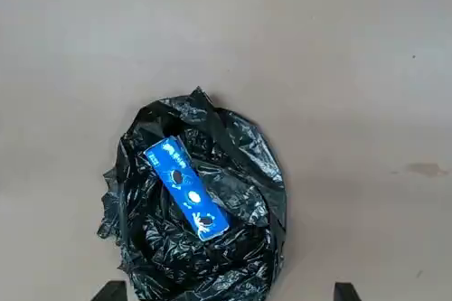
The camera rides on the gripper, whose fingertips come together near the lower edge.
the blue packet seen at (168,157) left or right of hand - left
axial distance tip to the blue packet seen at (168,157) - 0.39 meters
